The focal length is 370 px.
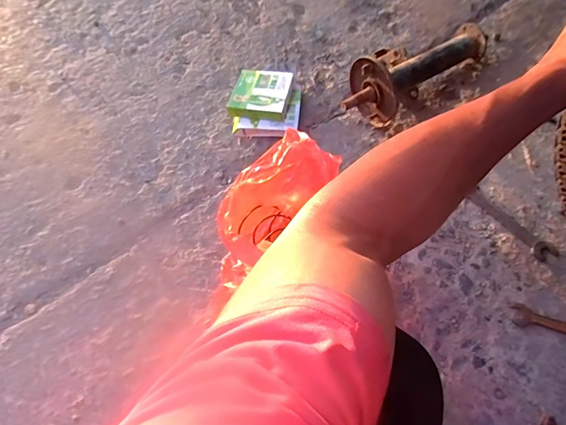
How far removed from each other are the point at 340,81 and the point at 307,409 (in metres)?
0.846

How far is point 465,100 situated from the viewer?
0.833m

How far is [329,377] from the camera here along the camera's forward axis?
151 mm

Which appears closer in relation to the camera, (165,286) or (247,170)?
(247,170)

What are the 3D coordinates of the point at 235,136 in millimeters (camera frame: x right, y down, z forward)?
(-103, -168, 839)

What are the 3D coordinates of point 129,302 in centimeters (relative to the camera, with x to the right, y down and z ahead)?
(-27.1, 16.1, 69.8)

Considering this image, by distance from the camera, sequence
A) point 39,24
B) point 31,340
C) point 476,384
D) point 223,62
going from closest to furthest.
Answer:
point 476,384 < point 31,340 < point 223,62 < point 39,24

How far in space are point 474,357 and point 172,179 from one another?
0.661 metres

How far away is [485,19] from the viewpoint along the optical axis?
3.162 ft

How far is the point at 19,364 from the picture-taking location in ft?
2.204

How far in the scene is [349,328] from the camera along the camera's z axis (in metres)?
0.170

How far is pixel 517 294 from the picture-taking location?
623mm

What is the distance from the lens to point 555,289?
61.6 cm

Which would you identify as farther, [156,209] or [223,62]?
[223,62]

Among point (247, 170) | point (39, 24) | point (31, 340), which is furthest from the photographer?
point (39, 24)

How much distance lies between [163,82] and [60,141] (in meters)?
0.263

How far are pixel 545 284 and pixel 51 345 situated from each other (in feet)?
2.837

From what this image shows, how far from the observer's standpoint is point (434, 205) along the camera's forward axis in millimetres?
280

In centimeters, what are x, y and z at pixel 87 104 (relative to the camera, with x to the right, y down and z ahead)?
(-45.4, -25.3, 92.5)

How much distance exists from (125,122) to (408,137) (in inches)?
30.18

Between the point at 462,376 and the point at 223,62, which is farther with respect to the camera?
the point at 223,62

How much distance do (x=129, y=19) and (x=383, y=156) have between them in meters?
1.026

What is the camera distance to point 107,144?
0.863 meters
